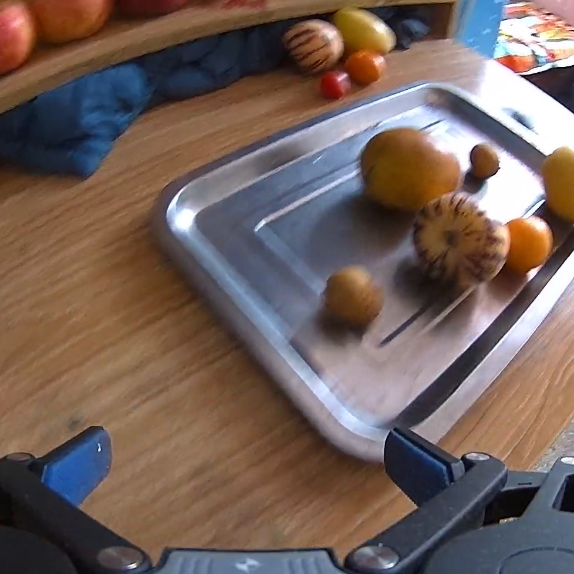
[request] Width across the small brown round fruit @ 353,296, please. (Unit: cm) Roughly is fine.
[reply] My estimate is 3 centimetres.
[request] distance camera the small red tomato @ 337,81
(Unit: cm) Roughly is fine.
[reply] About 32 centimetres from the camera.
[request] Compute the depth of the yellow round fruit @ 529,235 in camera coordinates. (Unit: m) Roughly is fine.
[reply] It's 0.21 metres away.
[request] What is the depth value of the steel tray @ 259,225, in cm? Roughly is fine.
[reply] The depth is 25 centimetres.
